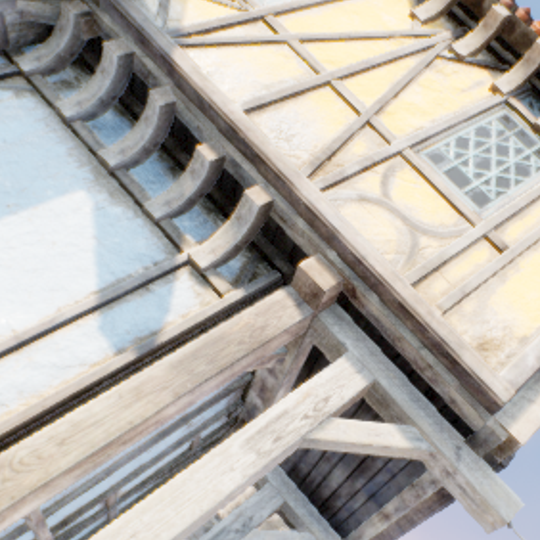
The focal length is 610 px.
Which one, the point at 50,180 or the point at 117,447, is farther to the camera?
the point at 50,180

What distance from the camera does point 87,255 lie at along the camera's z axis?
166 inches

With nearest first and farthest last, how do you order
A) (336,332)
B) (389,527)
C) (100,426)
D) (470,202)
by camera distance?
(100,426) < (336,332) < (470,202) < (389,527)

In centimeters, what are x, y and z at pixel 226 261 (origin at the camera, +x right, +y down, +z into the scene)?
(-26, -4, 437)

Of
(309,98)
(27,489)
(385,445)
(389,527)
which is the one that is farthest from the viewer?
(389,527)

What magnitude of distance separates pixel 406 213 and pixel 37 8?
306cm

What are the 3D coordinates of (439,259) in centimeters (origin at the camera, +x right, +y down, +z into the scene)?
(114, -6, 396)

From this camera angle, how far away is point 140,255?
14.1ft

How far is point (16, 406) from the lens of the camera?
139 inches

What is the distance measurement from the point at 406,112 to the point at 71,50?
8.35 ft

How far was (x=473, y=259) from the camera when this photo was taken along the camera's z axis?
4078 mm

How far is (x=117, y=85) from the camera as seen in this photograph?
15.9 ft

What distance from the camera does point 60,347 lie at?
379cm

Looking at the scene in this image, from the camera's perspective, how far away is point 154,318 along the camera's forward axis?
4022 mm

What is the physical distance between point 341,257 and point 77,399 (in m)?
1.78

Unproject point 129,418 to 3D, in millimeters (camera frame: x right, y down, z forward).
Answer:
(-729, 814, 3399)

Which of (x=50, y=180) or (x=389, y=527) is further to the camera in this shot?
(x=389, y=527)

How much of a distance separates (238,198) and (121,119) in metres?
1.13

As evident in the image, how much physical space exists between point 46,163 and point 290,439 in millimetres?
2567

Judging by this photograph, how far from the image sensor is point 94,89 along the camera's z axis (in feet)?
15.9

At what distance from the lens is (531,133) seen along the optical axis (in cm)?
510

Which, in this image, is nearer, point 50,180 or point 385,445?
point 385,445

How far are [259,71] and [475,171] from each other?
1.77m
